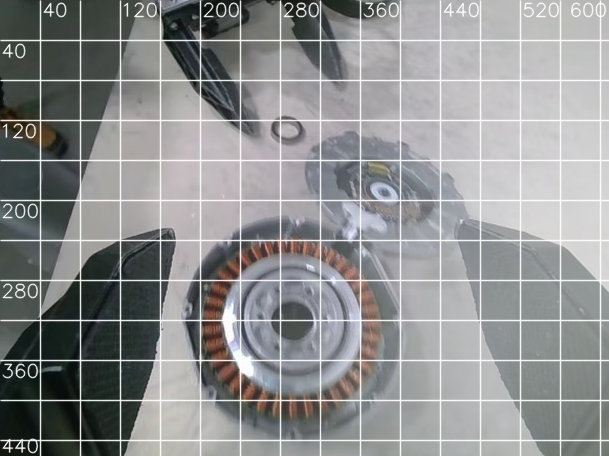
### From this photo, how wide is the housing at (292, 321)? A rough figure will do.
9cm

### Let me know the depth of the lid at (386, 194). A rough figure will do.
23cm

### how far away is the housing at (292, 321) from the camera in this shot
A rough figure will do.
18cm

